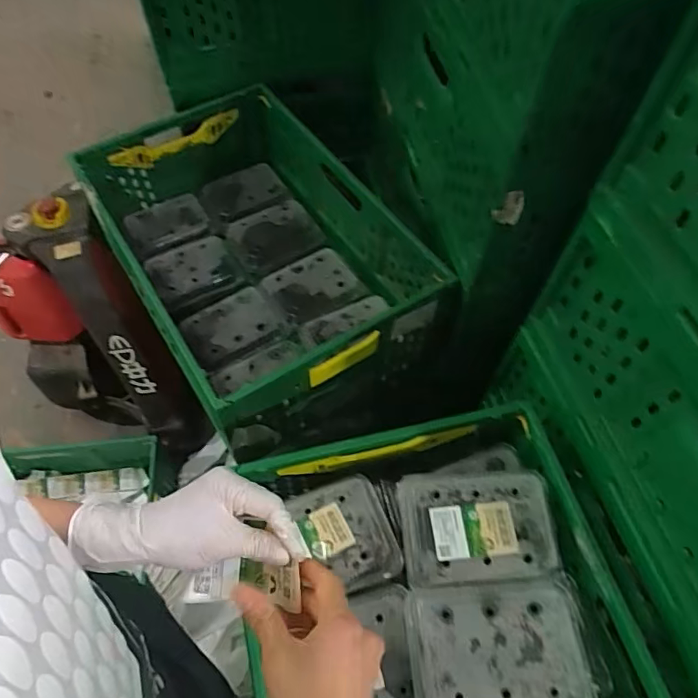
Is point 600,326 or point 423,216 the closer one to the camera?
point 600,326

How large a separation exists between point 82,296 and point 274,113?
528 mm

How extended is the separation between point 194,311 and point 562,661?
73.7cm

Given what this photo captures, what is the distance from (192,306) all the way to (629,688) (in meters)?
0.81

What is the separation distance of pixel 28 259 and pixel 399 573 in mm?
985

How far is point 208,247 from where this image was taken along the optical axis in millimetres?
995

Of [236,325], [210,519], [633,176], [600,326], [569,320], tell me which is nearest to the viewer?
[210,519]

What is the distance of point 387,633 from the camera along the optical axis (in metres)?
0.56

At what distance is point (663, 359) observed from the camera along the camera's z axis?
1.637 ft

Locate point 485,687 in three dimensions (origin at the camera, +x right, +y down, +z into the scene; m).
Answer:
(0.130, 0.323, 0.488)

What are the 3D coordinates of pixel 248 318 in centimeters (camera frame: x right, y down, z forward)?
(-17.4, -5.1, 89.1)

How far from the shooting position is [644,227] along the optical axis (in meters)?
0.48

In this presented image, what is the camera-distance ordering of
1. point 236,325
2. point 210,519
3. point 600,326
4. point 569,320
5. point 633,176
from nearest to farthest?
point 210,519
point 633,176
point 600,326
point 569,320
point 236,325

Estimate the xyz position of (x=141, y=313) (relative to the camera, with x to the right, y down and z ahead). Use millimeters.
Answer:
(-416, -69, 1024)

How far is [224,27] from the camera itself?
3.101 ft

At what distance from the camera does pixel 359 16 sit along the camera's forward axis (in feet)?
3.24

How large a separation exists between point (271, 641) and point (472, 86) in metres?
0.65

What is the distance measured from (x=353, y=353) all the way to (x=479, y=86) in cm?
36.1

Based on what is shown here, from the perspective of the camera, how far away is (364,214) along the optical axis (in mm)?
906

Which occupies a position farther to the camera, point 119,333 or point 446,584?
point 119,333

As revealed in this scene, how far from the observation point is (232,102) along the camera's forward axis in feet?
3.37

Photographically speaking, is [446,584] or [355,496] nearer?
[446,584]

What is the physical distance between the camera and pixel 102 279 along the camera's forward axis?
1021mm
